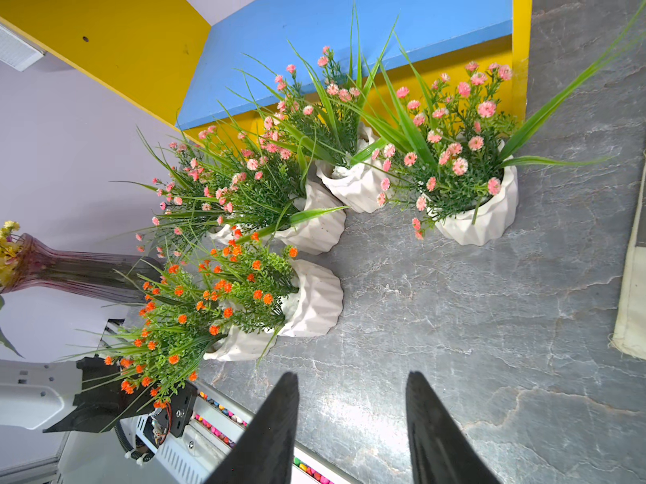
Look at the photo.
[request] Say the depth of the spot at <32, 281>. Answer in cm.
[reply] 50.2
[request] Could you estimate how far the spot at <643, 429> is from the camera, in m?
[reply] 0.187
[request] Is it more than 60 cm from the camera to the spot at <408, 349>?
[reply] no
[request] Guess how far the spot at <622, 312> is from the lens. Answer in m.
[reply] 0.204
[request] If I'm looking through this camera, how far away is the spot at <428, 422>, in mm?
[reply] 69
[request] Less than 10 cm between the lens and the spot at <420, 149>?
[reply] no
